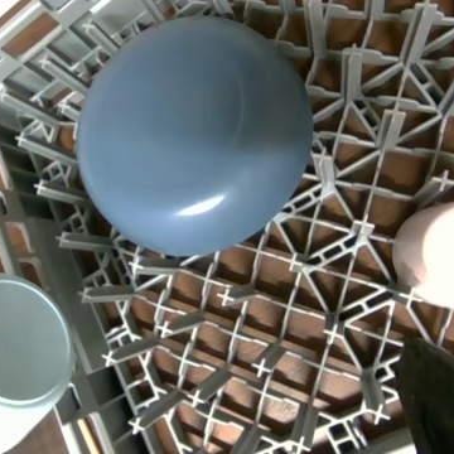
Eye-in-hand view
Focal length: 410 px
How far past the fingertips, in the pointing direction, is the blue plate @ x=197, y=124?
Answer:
0.224 meters
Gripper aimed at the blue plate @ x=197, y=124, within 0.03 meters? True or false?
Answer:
true
